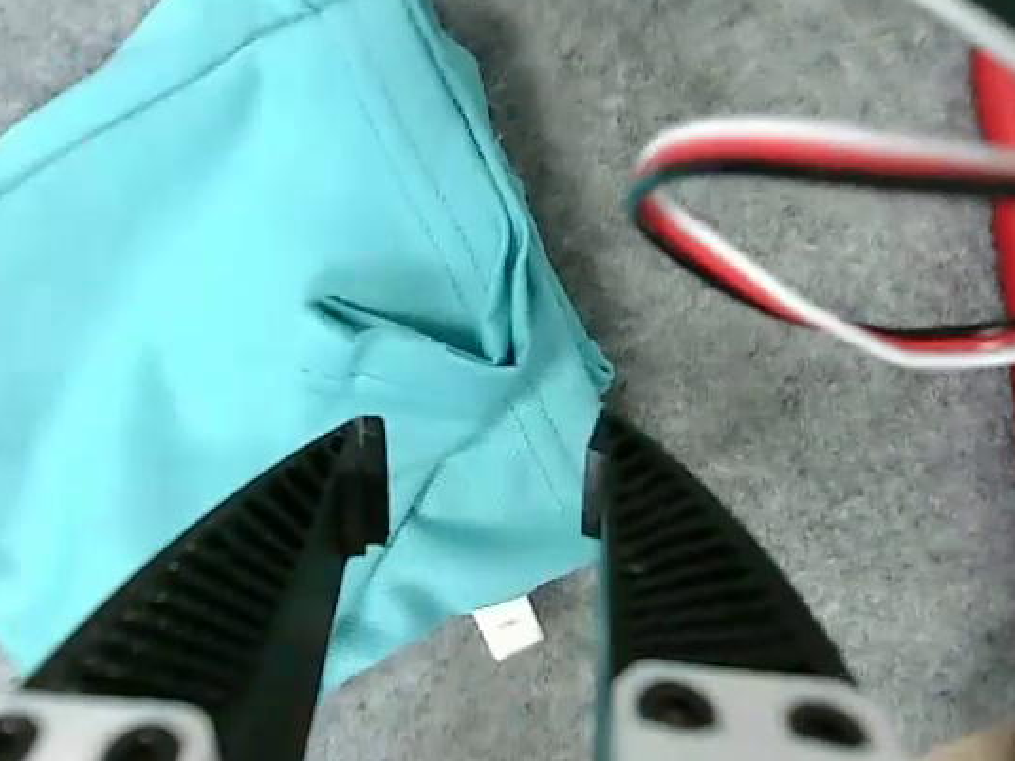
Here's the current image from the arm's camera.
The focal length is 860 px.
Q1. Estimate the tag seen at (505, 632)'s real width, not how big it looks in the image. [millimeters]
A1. 15 millimeters

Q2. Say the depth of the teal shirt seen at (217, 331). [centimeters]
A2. 21.0 centimeters

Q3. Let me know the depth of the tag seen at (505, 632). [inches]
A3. 8.7 inches

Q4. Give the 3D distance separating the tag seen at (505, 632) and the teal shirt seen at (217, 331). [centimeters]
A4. 10.5 centimeters

